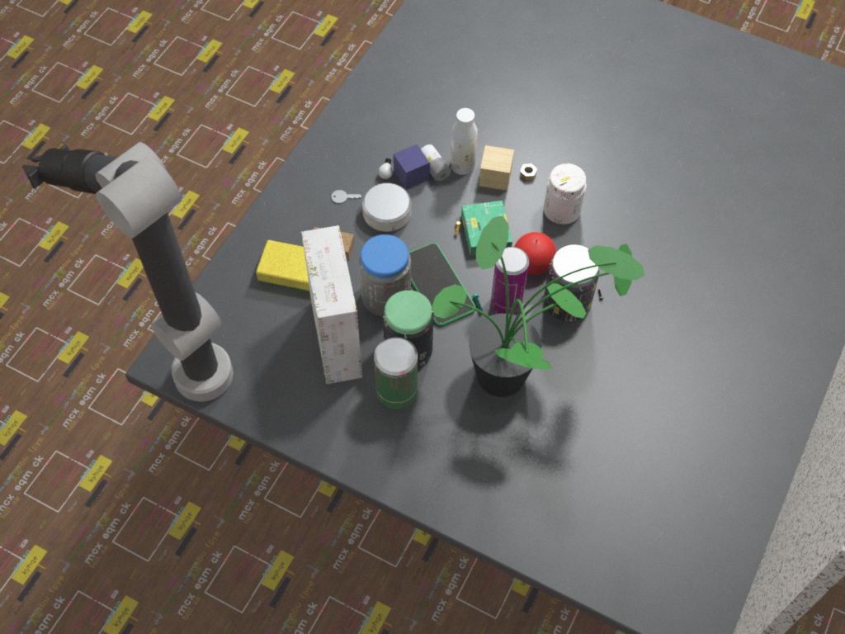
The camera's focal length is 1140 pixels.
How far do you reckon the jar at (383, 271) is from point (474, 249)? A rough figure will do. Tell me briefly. About 0.2 m apart.
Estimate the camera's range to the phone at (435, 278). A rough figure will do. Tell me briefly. About 1.9 m from the camera.
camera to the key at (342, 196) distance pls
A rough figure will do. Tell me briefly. I'd say 2.0 m.
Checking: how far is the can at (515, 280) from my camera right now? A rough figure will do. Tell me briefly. Close to 1.8 m.
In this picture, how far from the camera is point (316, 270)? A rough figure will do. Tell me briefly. That's 1.7 m.
